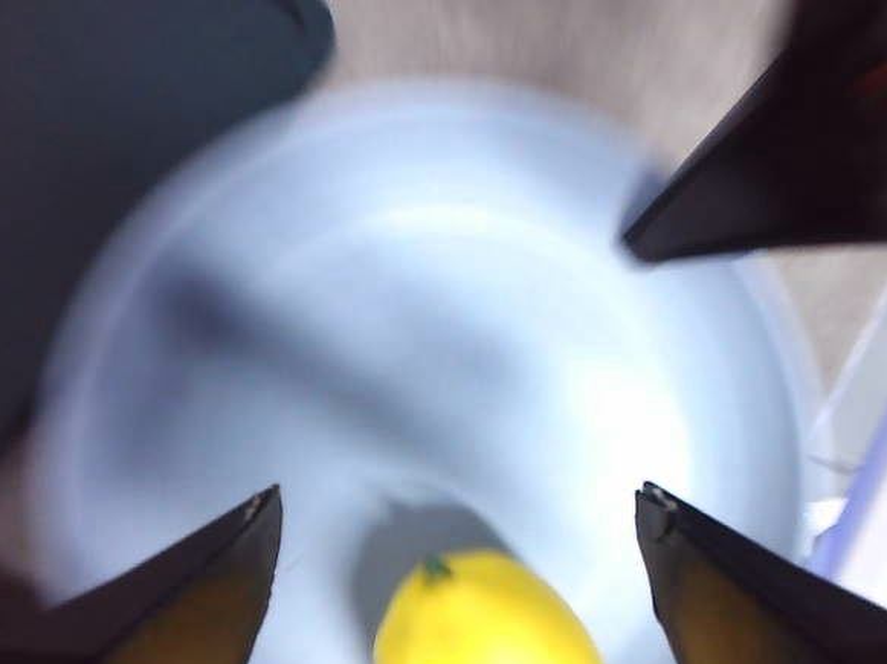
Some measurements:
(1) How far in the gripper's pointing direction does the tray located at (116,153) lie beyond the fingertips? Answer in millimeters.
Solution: 202
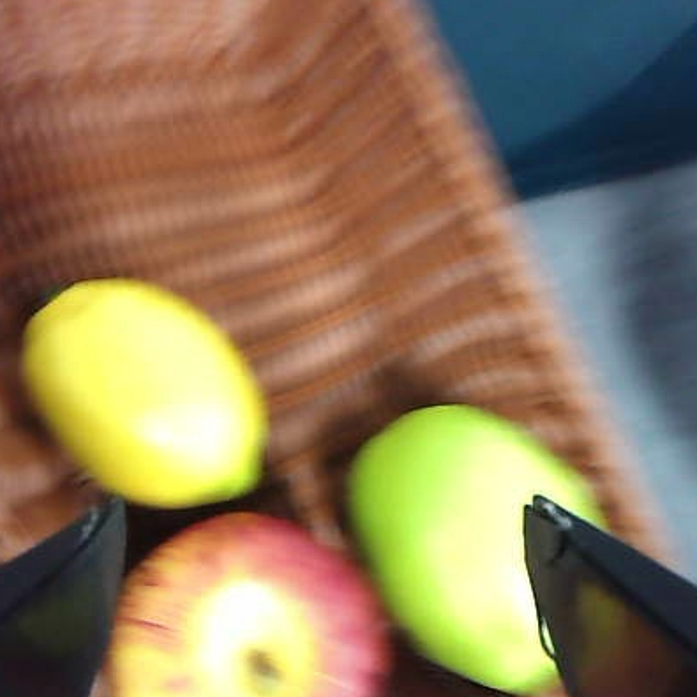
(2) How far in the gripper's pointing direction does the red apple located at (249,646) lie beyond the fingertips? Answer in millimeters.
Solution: 63
